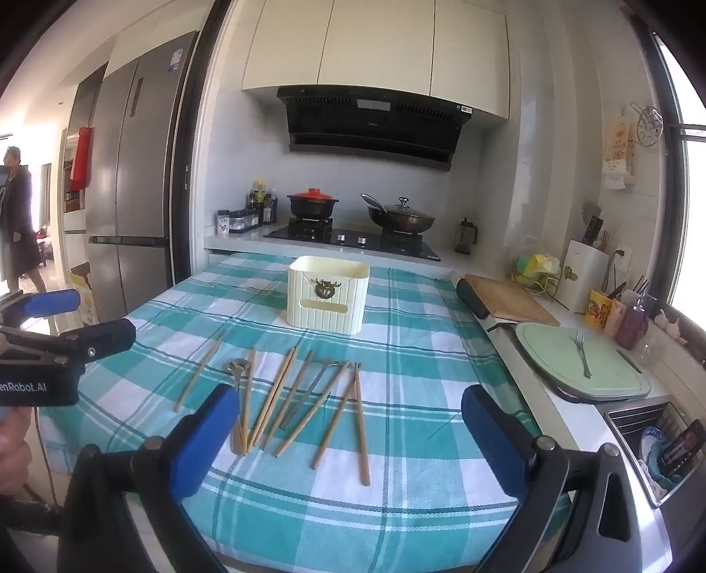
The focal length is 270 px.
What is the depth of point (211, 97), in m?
0.746
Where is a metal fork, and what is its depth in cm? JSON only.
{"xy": [579, 339], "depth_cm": 46.9}
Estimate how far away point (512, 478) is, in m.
0.063
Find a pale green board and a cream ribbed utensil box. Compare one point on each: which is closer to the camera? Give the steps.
Pale green board: at (552, 349), depth ≈ 43.7 cm
Cream ribbed utensil box: at (327, 291), depth ≈ 52.9 cm
Depths: 43.7 < 52.9
Closer: pale green board
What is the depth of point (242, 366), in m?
0.418
